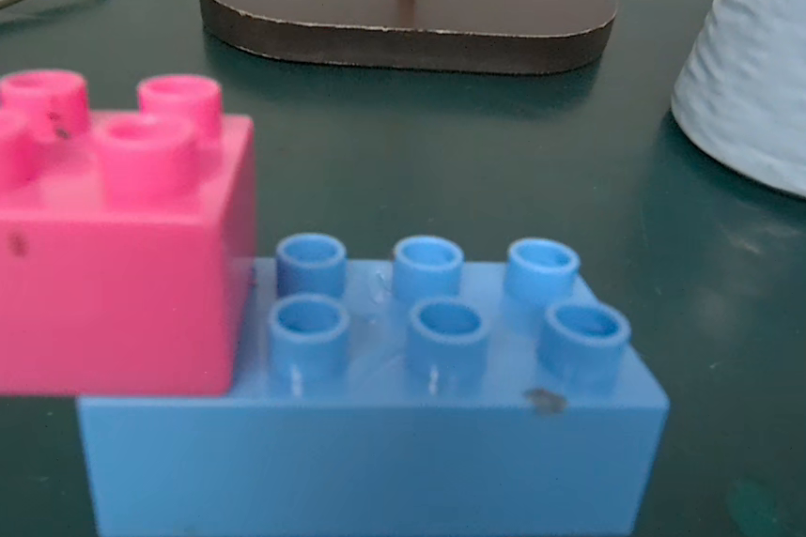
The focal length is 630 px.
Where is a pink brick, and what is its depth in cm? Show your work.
Location: (63, 239)
Opposite edges: (57, 71), (57, 393)
Size in pixels = 393 - 71 = 322 px
Real size ≈ 3.1 cm
Distance from the camera = focal length × real size / size in pixels = 630 × 3.1 / 322 = 6.1 cm
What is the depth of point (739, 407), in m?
0.179
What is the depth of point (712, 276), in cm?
22.2
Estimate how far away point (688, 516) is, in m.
0.154
